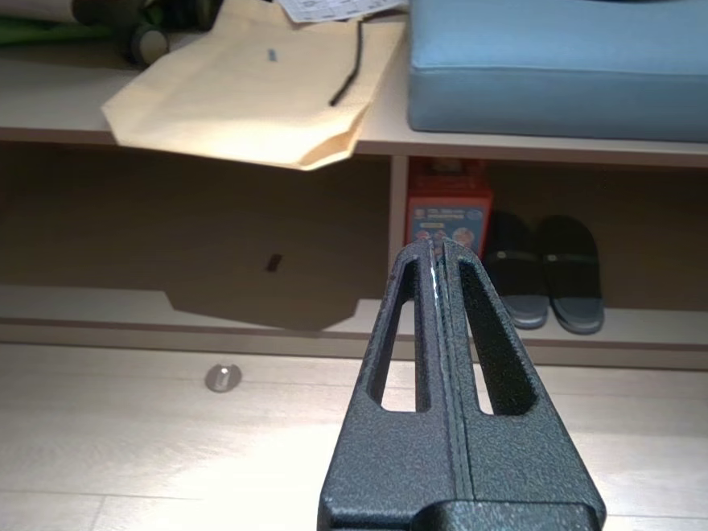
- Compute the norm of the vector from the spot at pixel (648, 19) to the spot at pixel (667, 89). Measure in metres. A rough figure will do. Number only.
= 0.12
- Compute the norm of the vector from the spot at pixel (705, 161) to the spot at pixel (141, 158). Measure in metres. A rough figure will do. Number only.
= 1.09
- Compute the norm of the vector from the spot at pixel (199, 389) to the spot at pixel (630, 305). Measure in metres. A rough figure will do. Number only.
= 0.75
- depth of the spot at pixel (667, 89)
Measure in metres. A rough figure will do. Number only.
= 0.56
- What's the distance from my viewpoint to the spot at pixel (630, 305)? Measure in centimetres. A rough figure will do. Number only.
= 88
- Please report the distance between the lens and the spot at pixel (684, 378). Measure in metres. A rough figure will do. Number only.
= 0.85
